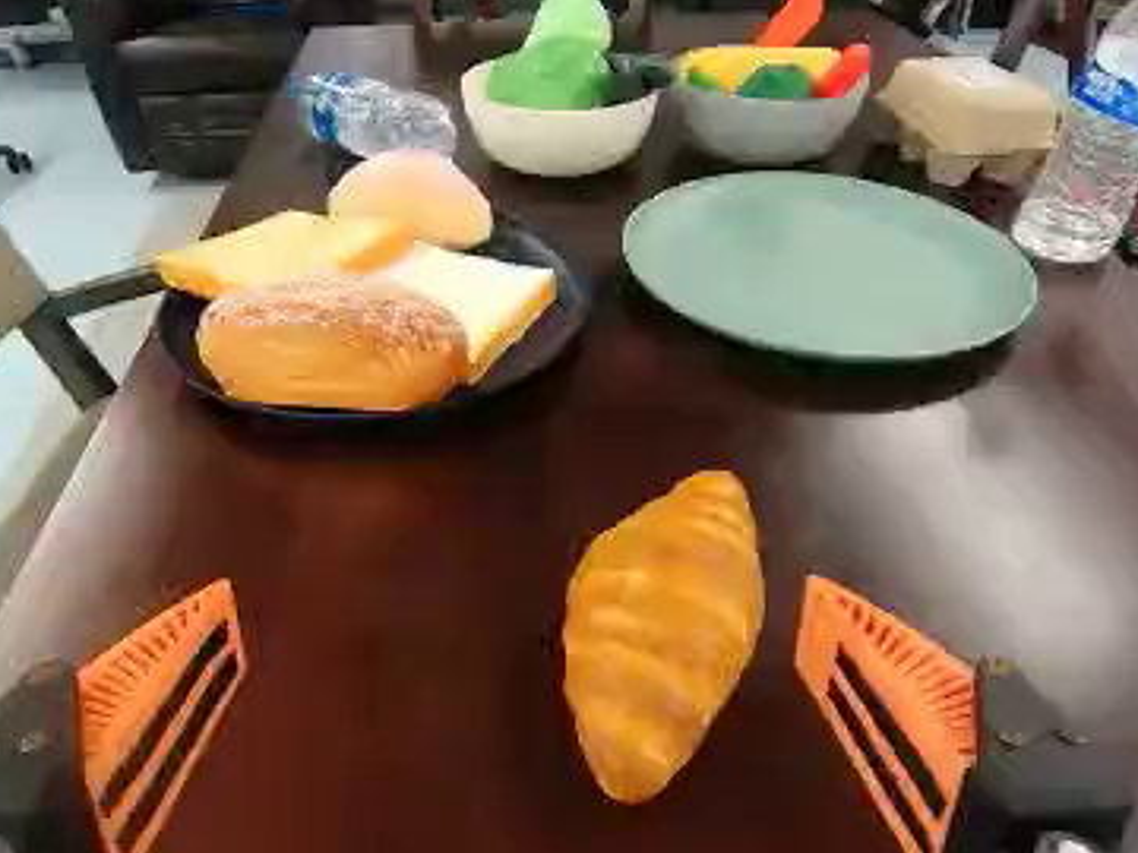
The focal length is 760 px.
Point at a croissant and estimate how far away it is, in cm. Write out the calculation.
Position in the image: (665, 639)
Edges: (561, 638), (757, 638)
Size in the image = 757 - 561 = 196 px
Physical size ≈ 6.5 cm
Distance from the camera = focal length × physical size / size in the image = 760 × 6.5 / 196 = 25.2 cm
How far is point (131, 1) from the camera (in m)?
2.215
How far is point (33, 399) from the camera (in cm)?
156.8
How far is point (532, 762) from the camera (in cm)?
25.0
